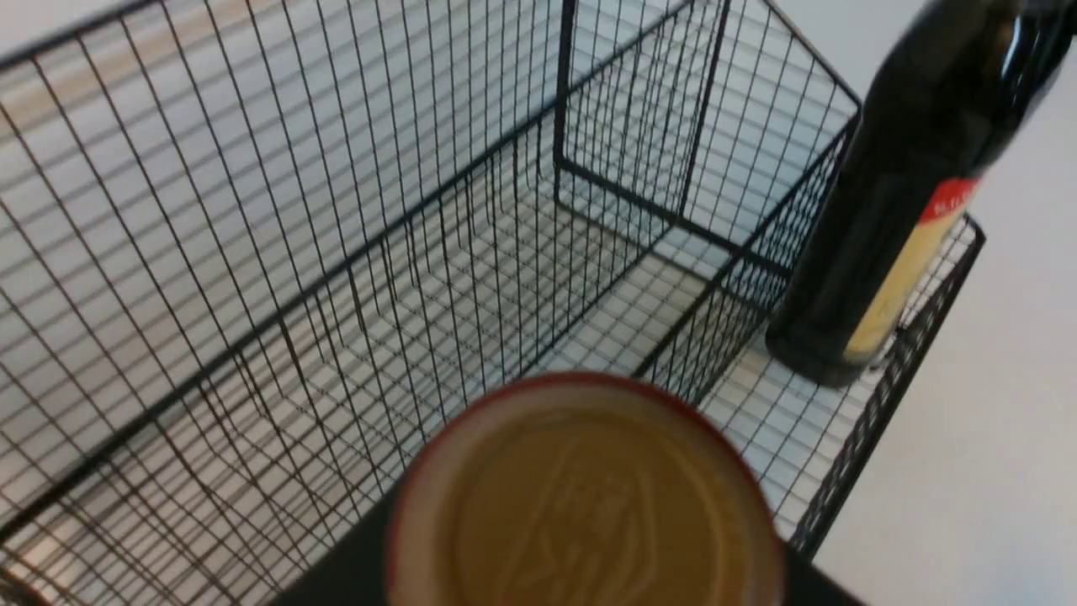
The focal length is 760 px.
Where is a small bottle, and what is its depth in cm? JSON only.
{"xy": [962, 82], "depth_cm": 24.8}
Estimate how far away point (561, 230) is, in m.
0.55
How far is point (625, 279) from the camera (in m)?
0.52
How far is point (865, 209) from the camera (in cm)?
30.4
